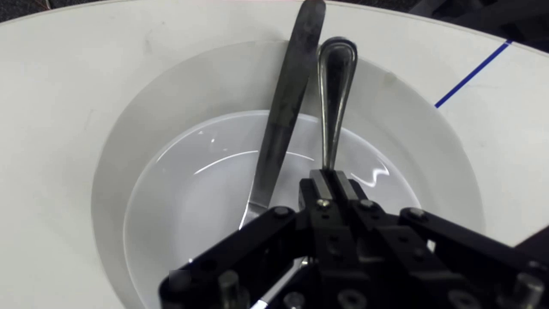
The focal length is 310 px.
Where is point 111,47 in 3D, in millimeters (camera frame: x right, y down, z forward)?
(-106, -70, 205)

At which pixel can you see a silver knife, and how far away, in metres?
[281, 116], 0.166 metres

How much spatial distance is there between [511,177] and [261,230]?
171 mm

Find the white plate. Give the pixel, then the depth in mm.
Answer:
[116,159], 202 mm

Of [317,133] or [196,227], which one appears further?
[196,227]

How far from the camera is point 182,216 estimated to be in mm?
214

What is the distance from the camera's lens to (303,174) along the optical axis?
7.68 inches

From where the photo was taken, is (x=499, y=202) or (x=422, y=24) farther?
(x=499, y=202)

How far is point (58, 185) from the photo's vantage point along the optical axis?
0.24 m

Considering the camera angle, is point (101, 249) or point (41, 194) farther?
point (41, 194)

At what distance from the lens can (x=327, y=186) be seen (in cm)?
14.9

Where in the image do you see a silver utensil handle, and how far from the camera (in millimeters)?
(337, 73), 151 millimeters

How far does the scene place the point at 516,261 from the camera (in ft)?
0.33

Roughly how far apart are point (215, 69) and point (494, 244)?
0.15 m

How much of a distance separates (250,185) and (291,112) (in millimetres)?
63

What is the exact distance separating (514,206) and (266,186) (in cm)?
15.6

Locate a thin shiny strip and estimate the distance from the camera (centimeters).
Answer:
[274, 144], 17.2 centimeters

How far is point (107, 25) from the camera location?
0.661ft

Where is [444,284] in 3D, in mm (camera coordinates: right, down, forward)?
(44, 33, 81)

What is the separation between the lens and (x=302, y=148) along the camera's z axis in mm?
187

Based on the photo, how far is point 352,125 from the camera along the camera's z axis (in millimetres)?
174
